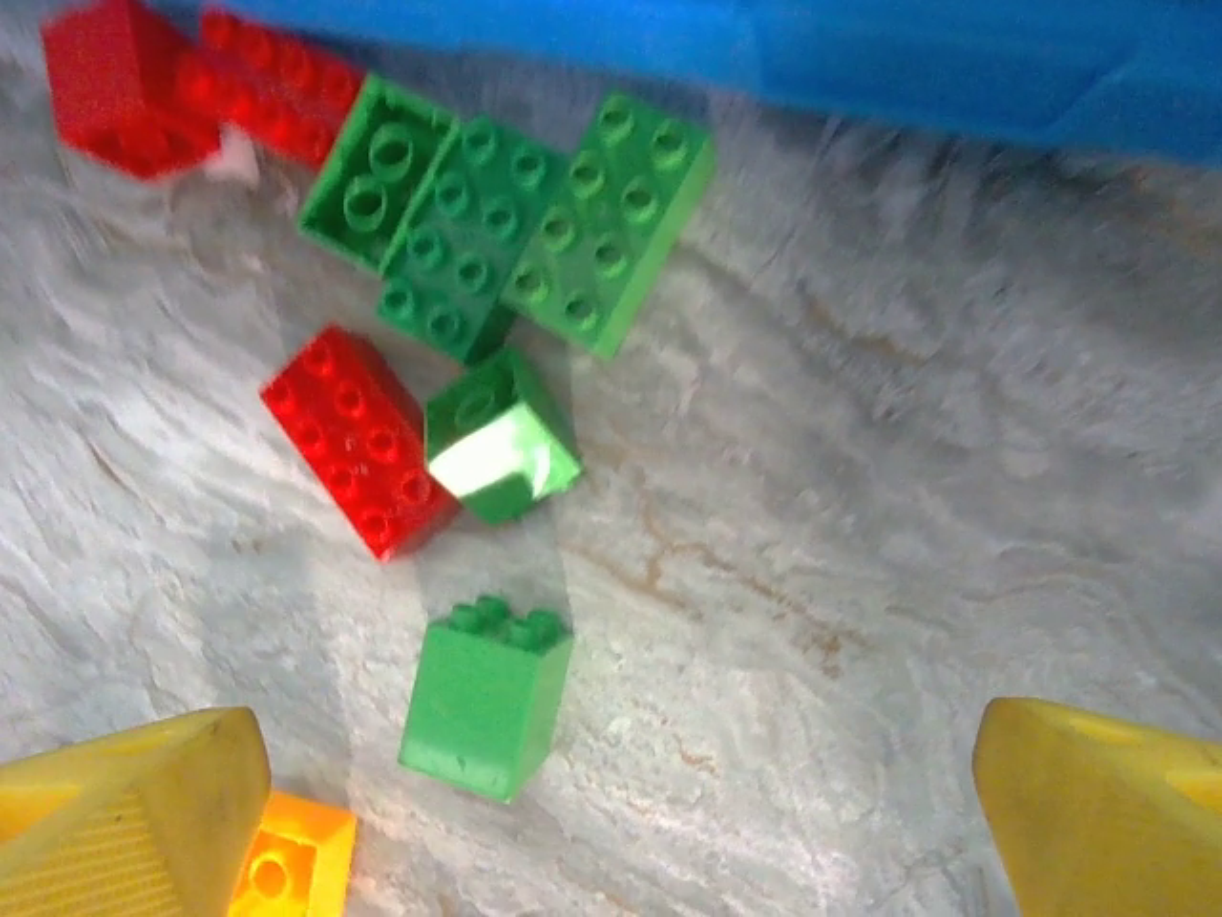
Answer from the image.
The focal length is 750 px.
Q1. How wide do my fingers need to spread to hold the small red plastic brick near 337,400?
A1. 3.5 centimetres.

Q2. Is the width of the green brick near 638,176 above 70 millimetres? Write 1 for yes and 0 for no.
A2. 0

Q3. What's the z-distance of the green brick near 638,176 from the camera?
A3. 19.4 centimetres.

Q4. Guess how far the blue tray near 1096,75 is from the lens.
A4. 14.4 centimetres.

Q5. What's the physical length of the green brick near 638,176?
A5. 6.2 centimetres.

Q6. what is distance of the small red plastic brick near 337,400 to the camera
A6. 20.7 centimetres.

